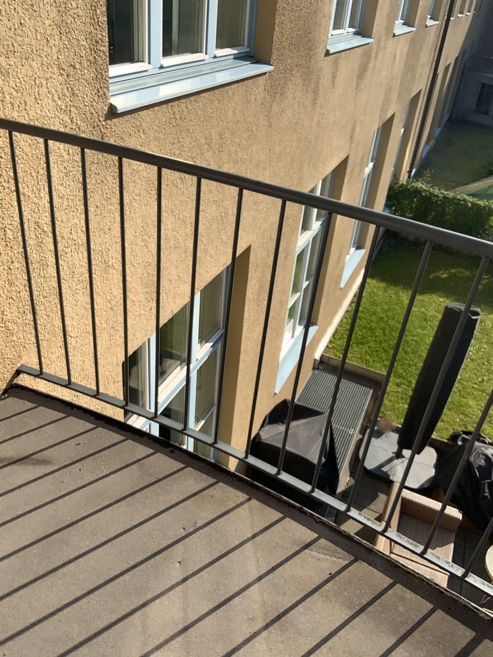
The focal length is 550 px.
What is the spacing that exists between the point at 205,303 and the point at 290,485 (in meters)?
3.20

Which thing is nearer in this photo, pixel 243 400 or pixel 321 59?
pixel 243 400

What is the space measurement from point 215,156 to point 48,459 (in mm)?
2144

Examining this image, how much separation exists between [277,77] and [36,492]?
3.32 m

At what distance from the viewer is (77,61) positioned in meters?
2.01

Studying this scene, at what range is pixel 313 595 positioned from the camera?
1571 mm

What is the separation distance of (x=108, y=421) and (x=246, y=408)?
58 cm

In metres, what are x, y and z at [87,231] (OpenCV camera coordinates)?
(-0.52, -0.31, 1.80)

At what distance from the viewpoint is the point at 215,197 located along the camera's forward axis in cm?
361

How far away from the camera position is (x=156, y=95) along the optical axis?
8.45 feet

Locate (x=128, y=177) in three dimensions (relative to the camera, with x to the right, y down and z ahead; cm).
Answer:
(-59, -74, 270)

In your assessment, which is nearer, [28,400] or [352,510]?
[352,510]

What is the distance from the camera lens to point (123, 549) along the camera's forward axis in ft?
5.37

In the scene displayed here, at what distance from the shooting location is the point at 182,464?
1.93 metres

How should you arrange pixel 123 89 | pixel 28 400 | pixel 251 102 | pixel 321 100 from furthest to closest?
pixel 321 100, pixel 251 102, pixel 123 89, pixel 28 400

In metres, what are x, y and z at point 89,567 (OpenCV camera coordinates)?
(-0.45, 0.69, 1.58)

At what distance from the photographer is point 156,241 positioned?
8.16ft

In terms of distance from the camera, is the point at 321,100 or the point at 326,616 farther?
the point at 321,100

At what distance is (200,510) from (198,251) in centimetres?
223

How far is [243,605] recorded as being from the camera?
5.00ft

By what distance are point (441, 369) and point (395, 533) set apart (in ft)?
2.01

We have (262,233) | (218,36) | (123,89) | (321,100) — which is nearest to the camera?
(123,89)

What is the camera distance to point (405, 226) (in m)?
1.28
